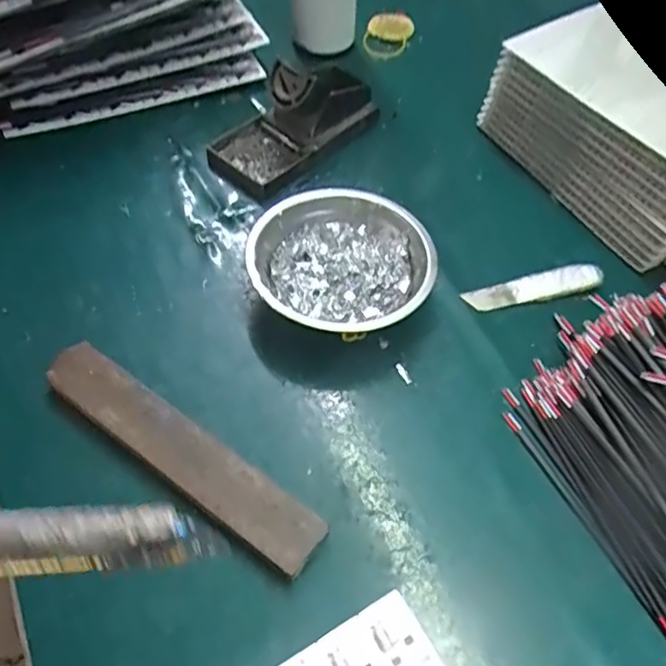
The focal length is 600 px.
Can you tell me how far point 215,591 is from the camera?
33.2 centimetres

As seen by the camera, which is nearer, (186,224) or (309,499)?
(309,499)

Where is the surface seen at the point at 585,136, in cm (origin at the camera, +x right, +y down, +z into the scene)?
(19.3, -15.1, 46.4)

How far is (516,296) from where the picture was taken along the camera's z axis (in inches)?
17.51

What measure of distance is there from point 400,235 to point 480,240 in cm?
8.5

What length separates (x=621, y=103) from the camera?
1.486 feet

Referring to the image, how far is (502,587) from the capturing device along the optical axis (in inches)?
13.36

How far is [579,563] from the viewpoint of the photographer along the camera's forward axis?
1.144 ft

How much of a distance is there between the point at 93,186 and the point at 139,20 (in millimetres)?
143

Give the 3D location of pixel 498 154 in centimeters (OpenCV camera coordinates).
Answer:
(14.6, -15.7, 53.3)

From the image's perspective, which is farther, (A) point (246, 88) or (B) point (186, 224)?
(A) point (246, 88)

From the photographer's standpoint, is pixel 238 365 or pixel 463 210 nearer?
pixel 238 365

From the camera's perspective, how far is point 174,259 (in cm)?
45.1

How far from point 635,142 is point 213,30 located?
0.38 m

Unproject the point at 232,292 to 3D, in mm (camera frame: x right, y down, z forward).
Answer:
(-73, -30, 441)

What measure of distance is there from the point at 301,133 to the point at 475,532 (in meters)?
0.34

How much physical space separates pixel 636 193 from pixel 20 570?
1.481 ft

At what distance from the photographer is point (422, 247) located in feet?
1.40

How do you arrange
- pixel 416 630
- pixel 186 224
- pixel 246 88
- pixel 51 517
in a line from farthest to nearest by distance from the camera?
pixel 246 88 > pixel 186 224 > pixel 416 630 > pixel 51 517

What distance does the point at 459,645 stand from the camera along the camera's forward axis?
321mm

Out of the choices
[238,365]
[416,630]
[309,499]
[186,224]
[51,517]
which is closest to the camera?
[51,517]

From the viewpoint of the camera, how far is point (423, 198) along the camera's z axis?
50.5 cm

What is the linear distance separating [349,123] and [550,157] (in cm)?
17.1
